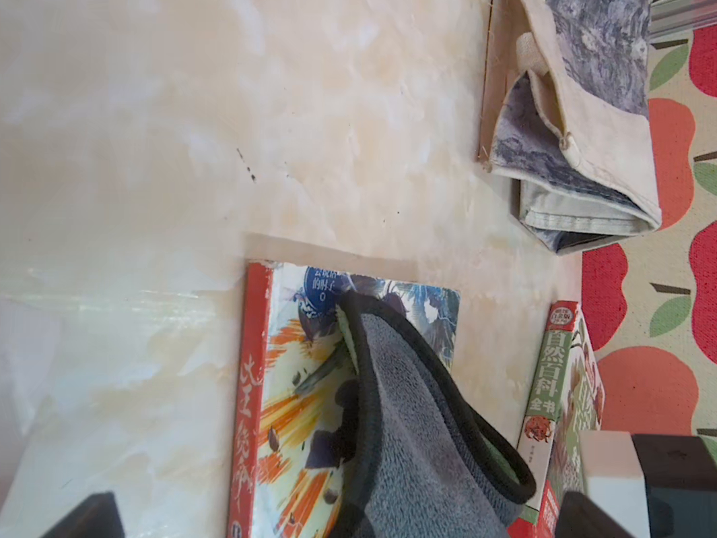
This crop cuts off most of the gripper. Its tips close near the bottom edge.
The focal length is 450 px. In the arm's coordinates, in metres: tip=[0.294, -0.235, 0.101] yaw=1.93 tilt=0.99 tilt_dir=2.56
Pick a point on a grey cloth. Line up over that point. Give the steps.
Grey cloth: at (437, 489)
Where the gripper would land: (134, 424)
Offset right in the picture ≈ 0.108 m
Offset up in the picture ≈ -0.040 m
Picture right, in the arm's axes = (cos(yaw), sin(yaw)) = (cos(1.93), sin(1.93)) = (-0.352, 0.936)
Picture up, in the arm's axes = (-sin(yaw), cos(yaw)) = (-0.936, -0.352)
Move = offset right · picture right + offset up · picture up = 0.108 · (-0.352, 0.936) + (-0.040) · (-0.936, -0.352) = (-0.001, 0.115) m
Target = tip + move = (0.294, -0.235) + (-0.001, 0.115) = (0.293, -0.120) m
Length of the move = √((-0.001)² + 0.115²) = 0.115 m
Lined up already (within 0.02 m)? 0.115 ≥ 0.02, so no
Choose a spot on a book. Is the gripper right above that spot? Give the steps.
Book: at (299, 387)
Where the gripper would land: (134, 424)
Offset right in the picture ≈ 0.066 m
Offset up in the picture ≈ 0.001 m
Picture right, in the arm's axes = (cos(yaw), sin(yaw)) = (cos(1.93), sin(1.93)) = (-0.352, 0.936)
Picture up, in the arm's axes = (-sin(yaw), cos(yaw)) = (-0.936, -0.352)
Move = offset right · picture right + offset up · picture up = 0.066 · (-0.352, 0.936) + 0.001 · (-0.936, -0.352) = (-0.024, 0.061) m
Target = tip + move = (0.294, -0.235) + (-0.024, 0.061) = (0.270, -0.174) m
Length of the move = √((-0.024)² + 0.061²) = 0.066 m
Lined up (within 0.02 m)? 0.066 ≥ 0.02, so no
